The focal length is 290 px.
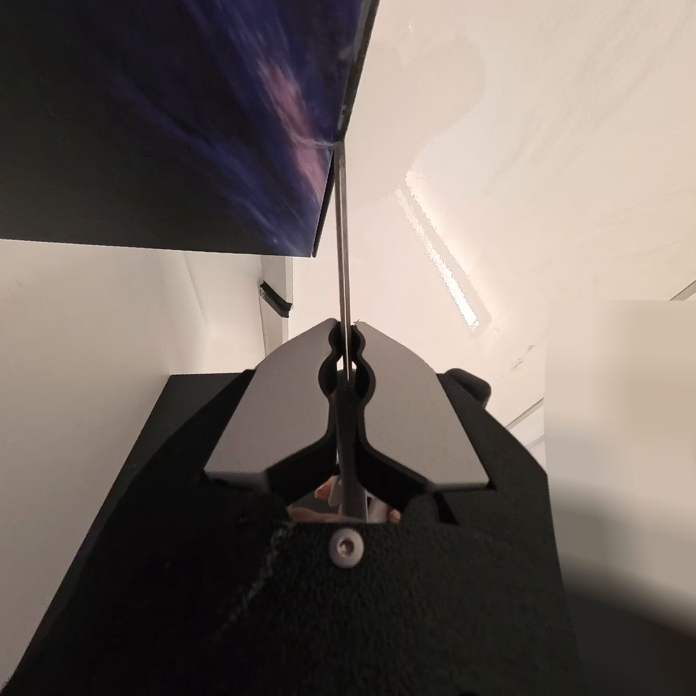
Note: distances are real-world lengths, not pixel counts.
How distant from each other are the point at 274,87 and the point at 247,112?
1.2 cm

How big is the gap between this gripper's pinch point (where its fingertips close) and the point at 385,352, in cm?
4.4

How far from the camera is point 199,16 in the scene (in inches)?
2.27

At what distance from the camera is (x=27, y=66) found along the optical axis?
0.07 m

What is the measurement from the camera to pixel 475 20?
37.1 centimetres

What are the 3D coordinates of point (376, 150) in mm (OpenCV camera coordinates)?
(45, -319, 471)

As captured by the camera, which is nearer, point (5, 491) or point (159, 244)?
point (159, 244)

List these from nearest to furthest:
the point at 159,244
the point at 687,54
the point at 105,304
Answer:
the point at 159,244
the point at 105,304
the point at 687,54

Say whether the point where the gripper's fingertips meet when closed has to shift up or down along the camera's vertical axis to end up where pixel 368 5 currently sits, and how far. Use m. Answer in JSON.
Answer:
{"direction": "up", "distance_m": 0.057}

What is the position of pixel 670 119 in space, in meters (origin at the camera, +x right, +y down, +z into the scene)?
(0.545, -0.387, 0.494)

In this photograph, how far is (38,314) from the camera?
9.42 inches

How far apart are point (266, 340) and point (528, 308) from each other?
736 mm

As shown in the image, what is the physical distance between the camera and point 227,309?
69.0 cm

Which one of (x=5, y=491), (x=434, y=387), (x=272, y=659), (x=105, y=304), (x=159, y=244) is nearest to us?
(x=272, y=659)

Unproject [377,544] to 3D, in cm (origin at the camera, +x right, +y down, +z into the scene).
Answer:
(0.5, 3.3, 4.9)

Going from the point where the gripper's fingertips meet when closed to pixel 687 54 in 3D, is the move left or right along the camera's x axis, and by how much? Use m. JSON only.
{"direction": "right", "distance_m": 0.498}

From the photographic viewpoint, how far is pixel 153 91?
73mm

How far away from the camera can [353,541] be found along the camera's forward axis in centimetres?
5.1

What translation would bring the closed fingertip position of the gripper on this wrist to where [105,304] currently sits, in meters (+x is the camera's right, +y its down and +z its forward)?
(-0.268, -0.038, 0.181)

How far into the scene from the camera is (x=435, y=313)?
31.01 inches

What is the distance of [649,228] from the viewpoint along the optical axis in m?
0.67

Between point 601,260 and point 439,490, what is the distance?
36.62 inches

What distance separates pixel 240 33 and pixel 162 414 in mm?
475

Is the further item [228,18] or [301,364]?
[301,364]

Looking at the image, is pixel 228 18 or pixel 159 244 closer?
pixel 228 18

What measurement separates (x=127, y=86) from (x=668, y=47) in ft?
2.36

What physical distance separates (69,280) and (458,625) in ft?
1.22
